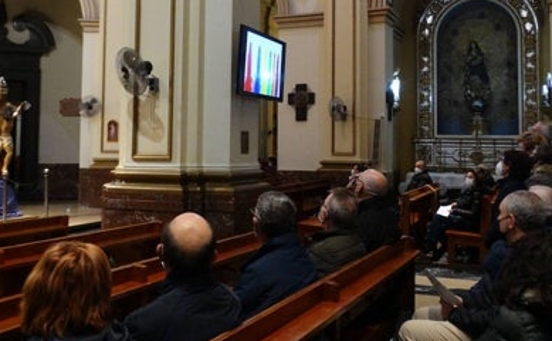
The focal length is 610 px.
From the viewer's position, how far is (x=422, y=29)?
38.9ft

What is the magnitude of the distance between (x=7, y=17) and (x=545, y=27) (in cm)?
1084

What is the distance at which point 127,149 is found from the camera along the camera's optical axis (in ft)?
18.8

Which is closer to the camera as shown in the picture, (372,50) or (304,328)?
(304,328)

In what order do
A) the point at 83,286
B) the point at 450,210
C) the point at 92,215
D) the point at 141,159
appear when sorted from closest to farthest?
the point at 83,286, the point at 141,159, the point at 450,210, the point at 92,215

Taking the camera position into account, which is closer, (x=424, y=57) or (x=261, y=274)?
(x=261, y=274)

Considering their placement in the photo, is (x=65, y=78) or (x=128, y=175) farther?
(x=65, y=78)

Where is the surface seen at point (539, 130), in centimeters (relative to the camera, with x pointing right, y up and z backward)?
(278, 43, -647)

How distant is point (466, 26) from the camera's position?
11683 mm

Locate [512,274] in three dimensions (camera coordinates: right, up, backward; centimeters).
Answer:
(80, -35, -208)

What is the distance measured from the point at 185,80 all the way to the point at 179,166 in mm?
796

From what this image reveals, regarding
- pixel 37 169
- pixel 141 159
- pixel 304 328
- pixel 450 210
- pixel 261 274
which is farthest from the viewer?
pixel 37 169

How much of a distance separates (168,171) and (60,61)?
357 inches

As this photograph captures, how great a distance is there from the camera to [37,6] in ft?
43.6

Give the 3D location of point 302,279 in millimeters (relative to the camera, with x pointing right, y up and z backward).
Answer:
(121, -489, -2760)

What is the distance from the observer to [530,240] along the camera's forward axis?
2.13m

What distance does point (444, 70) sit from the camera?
1184 centimetres

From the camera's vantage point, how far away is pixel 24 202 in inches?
483

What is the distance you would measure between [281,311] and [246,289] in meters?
0.41

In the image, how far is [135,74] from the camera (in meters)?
5.56

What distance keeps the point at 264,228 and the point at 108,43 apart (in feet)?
29.8

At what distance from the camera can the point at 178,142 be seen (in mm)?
5551

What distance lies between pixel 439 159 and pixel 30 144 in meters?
8.48
